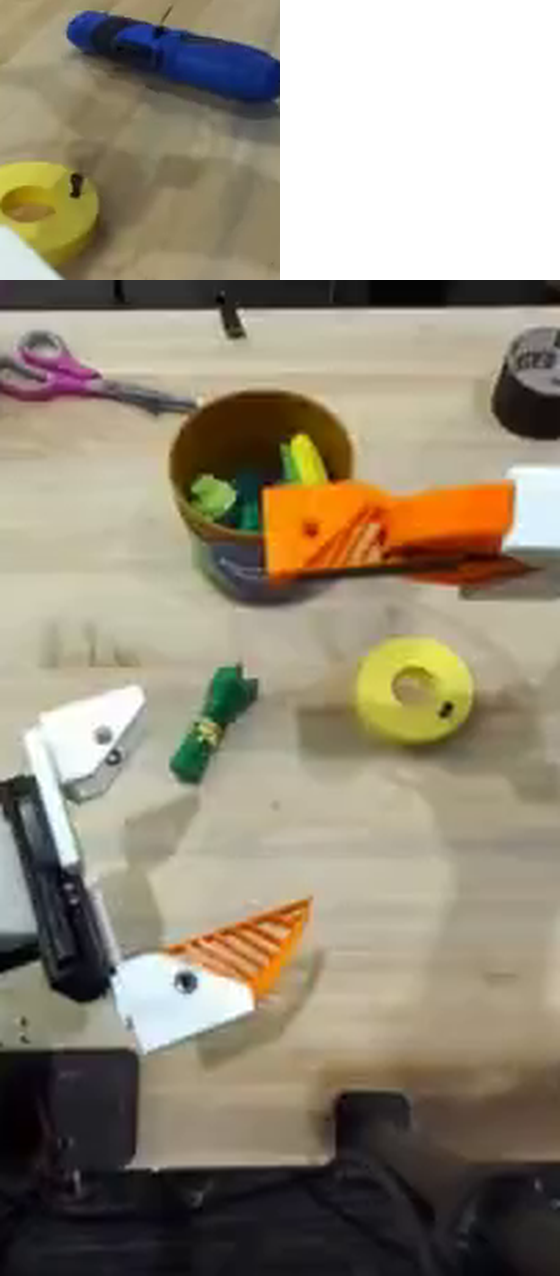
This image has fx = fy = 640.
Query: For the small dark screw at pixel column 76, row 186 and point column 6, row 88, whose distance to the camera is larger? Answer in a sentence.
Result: Depth comparison of the small dark screw at pixel column 76, row 186 and point column 6, row 88: the farther is point column 6, row 88.
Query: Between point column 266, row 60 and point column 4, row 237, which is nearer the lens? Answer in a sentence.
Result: Looking at point column 4, row 237 and point column 266, row 60, what sits nearer the lens is point column 4, row 237.
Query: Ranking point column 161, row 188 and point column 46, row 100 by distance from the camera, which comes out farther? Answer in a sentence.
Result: Between point column 161, row 188 and point column 46, row 100, the one lying at greater depth is point column 46, row 100.
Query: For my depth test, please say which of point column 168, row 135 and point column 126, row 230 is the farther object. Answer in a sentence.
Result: Given point column 168, row 135 and point column 126, row 230, the farther one from the lens is point column 168, row 135.
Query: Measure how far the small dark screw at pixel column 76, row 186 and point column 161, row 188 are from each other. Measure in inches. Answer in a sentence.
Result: Measured in 3D, the distance from the small dark screw at pixel column 76, row 186 to point column 161, row 188 is 2.7 in.
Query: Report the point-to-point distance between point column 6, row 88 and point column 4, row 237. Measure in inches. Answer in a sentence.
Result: The 3D distance between point column 6, row 88 and point column 4, row 237 comes to 16.3 in.
